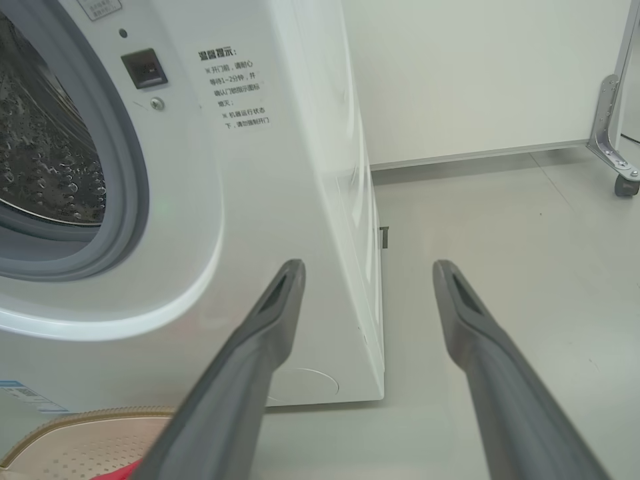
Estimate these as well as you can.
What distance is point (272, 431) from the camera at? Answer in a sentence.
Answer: The z-distance from the camera to point (272, 431) is 45.9 cm.
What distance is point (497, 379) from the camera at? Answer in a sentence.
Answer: The z-distance from the camera to point (497, 379) is 6.1 cm.
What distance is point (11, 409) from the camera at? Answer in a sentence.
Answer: The z-distance from the camera to point (11, 409) is 61.3 cm.
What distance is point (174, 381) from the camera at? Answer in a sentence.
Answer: The z-distance from the camera to point (174, 381) is 42.2 cm.
